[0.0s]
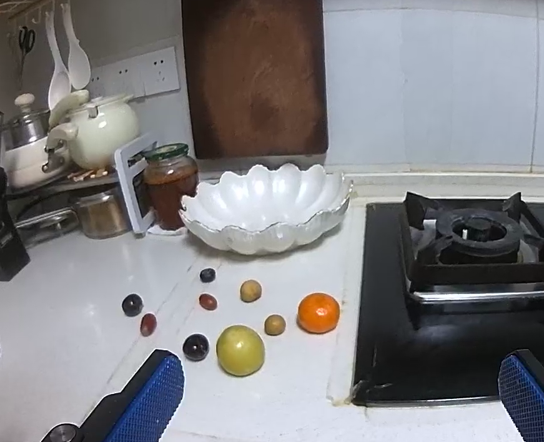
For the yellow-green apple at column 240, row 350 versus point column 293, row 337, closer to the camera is the yellow-green apple at column 240, row 350.
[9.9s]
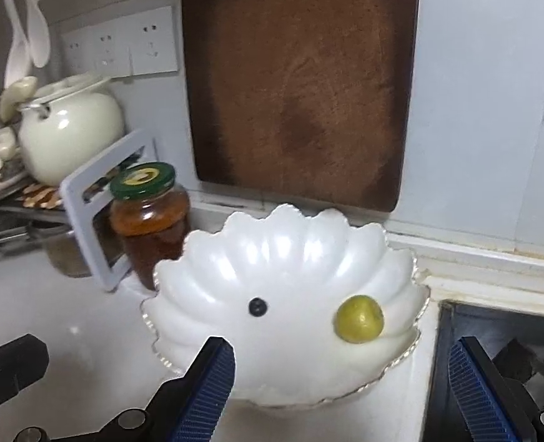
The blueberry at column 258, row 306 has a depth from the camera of 41.4 cm.
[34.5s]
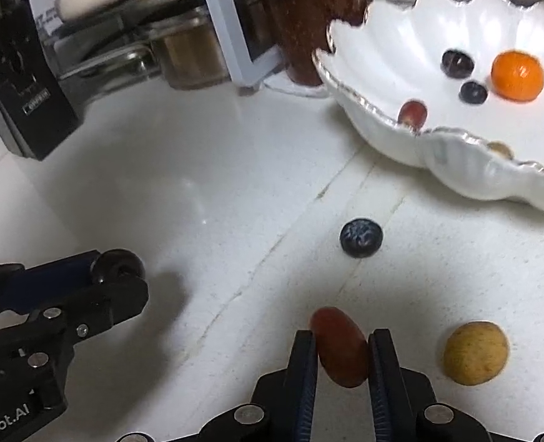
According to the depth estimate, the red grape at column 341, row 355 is 11.4 cm from the camera.
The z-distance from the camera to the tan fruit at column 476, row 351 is 12.3 cm.
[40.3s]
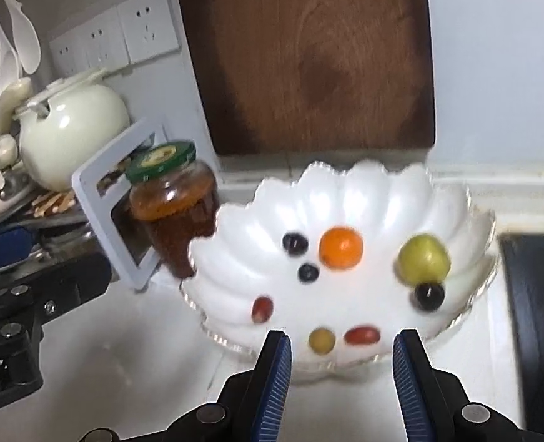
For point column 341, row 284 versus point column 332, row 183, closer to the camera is point column 341, row 284.
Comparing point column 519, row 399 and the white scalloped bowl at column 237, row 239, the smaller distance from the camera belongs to point column 519, row 399.
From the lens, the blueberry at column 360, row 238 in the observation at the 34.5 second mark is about 18.9 cm away.
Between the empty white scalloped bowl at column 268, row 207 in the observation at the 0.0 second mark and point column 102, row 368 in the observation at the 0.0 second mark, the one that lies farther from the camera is the empty white scalloped bowl at column 268, row 207 in the observation at the 0.0 second mark.
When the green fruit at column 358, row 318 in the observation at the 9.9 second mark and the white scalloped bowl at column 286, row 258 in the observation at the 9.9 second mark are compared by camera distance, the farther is the white scalloped bowl.
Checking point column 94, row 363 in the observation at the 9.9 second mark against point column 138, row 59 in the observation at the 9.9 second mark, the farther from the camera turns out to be point column 138, row 59 in the observation at the 9.9 second mark.
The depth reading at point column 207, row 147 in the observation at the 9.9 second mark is 48.3 cm.
